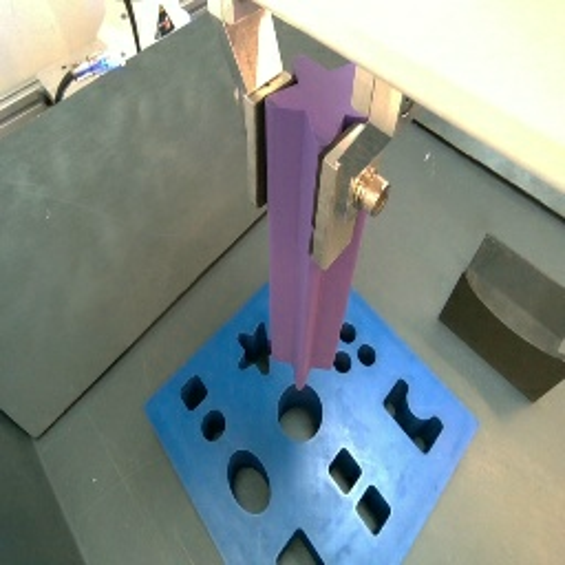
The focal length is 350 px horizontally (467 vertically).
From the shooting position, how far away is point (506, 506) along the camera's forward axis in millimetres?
335

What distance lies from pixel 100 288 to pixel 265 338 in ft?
0.637

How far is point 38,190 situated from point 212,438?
265mm

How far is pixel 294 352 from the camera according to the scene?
221 mm

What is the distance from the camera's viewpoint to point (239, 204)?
18.84 inches

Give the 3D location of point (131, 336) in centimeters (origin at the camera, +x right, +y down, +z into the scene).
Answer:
(-17.4, 4.7, 41.4)

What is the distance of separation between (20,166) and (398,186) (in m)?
0.482

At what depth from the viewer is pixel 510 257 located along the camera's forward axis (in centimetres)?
42.6

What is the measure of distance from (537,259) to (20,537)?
62.1 cm

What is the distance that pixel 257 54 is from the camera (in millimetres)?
128

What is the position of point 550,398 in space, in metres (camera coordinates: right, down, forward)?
(0.306, 0.095, 0.381)

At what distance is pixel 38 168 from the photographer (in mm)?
355

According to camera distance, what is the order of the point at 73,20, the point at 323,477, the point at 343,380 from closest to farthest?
the point at 323,477 < the point at 343,380 < the point at 73,20

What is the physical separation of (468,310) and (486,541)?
0.174 meters

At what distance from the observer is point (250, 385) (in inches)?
13.50

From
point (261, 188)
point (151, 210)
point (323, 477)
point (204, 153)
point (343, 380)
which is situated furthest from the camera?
point (204, 153)

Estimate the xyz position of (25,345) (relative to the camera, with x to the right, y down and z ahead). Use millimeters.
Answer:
(-262, 47, 358)

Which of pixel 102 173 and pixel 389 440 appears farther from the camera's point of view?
pixel 102 173

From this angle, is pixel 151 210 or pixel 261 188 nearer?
pixel 261 188

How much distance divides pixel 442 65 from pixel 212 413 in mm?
312

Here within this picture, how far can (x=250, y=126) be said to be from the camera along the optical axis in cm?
13.7

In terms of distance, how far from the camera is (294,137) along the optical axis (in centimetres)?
13.4

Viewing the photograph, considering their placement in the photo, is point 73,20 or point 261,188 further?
point 73,20
